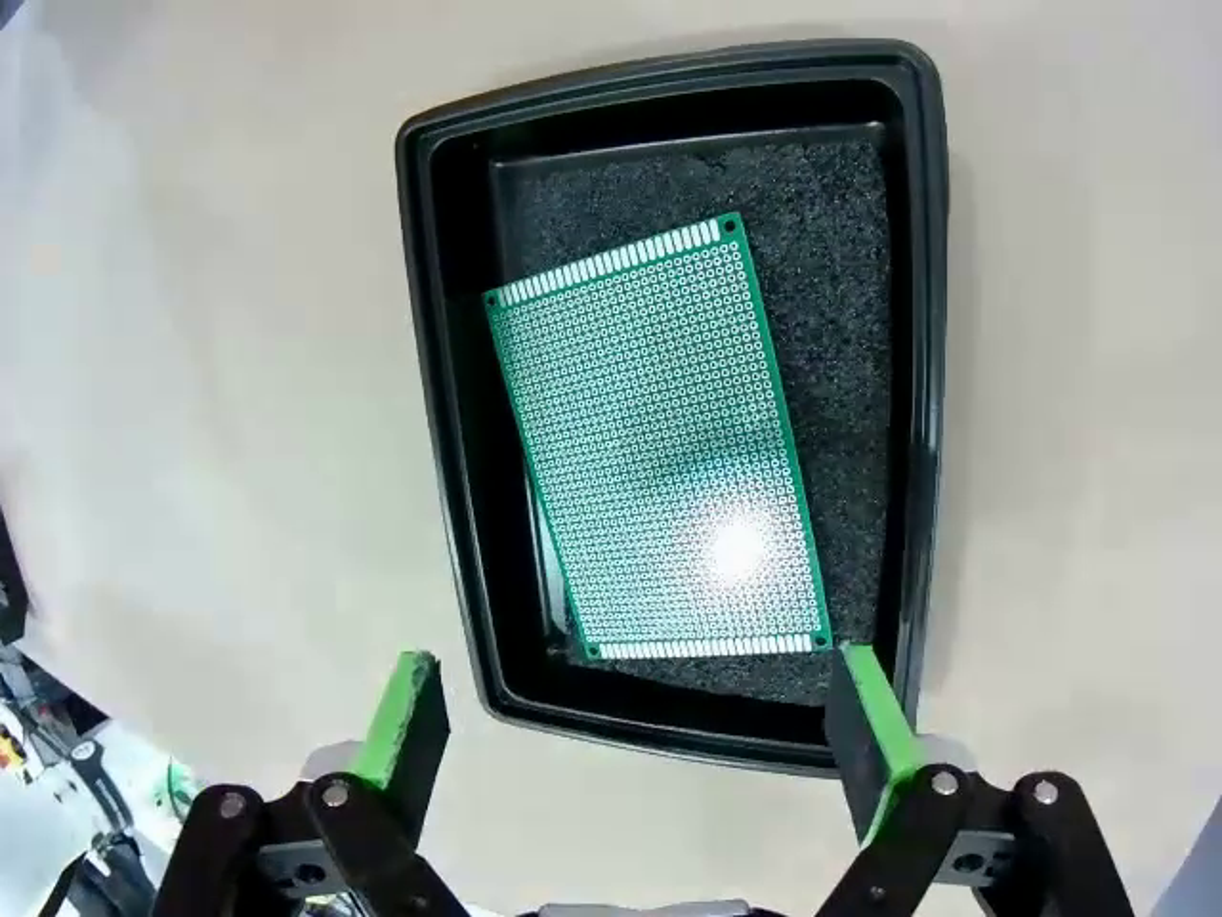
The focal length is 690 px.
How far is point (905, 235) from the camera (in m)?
0.14
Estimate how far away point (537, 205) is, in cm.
18.5
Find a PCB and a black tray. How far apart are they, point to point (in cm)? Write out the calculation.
PCB: pixel (659, 446), depth ≈ 18.9 cm
Black tray: pixel (436, 383), depth ≈ 18.7 cm
Offset in the image plane ≈ 6.5 cm
Depth offset = 18.9 - 18.7 = 0.2 cm
Straight-line distance = √(offset in the image plane² + depth offset²) = √(6.5² + 0.2²) = 6.5 cm
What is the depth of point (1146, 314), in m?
0.13
